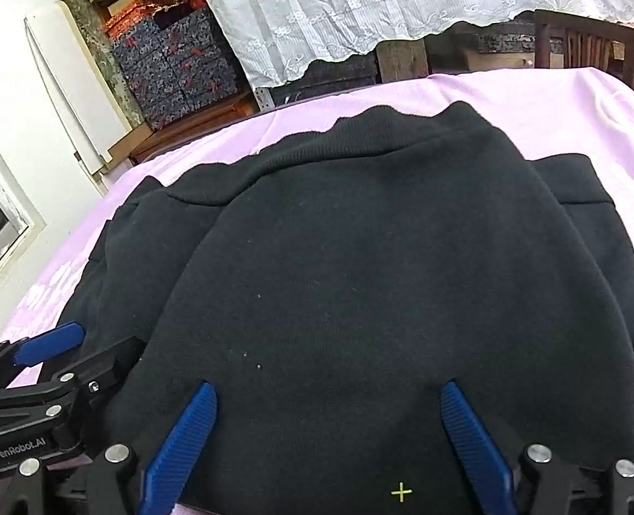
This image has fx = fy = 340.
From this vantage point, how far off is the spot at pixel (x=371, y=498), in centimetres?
Close to 8.4 cm.

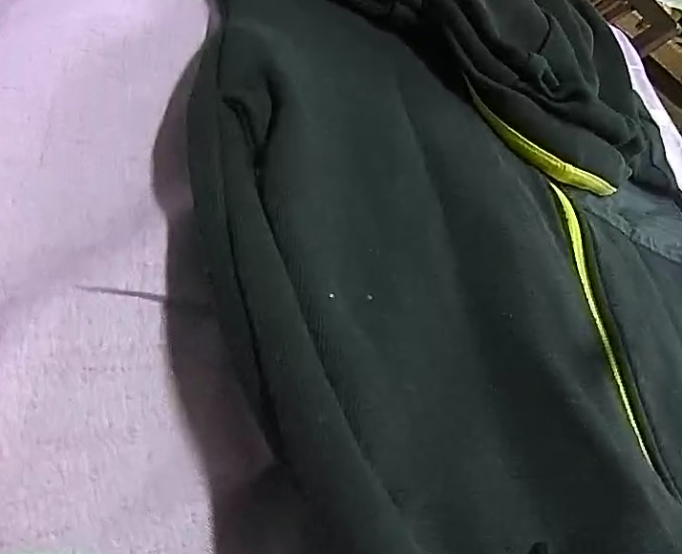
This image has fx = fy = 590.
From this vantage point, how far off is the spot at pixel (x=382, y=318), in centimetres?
Close to 15.3 cm.

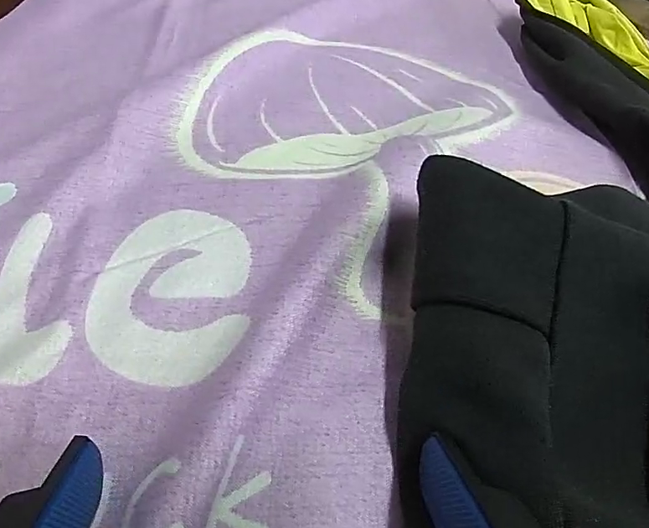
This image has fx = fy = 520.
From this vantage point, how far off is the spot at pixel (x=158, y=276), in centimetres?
Close to 14.8 cm.

